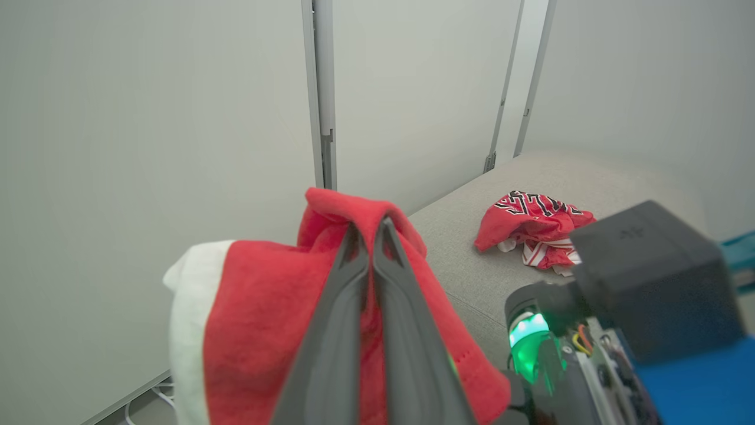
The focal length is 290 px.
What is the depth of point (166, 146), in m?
0.472
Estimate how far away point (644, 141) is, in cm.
104.9
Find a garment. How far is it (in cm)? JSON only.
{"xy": [533, 220], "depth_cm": 43.8}
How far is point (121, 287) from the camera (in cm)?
48.7
